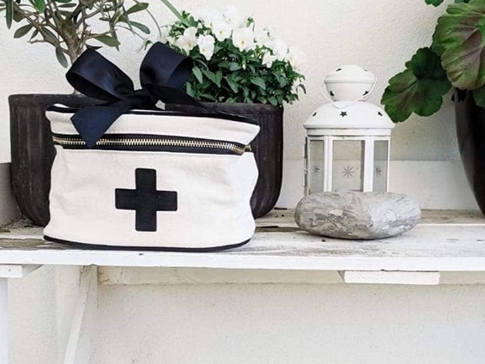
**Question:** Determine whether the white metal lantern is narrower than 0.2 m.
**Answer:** yes

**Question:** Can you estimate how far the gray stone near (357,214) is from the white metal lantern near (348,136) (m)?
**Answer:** 0.139 m or so.

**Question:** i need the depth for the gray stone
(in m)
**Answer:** Maybe 0.948 m.

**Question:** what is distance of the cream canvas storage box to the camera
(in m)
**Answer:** 0.883 m.

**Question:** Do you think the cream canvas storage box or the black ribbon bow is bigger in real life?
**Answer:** It's the cream canvas storage box.

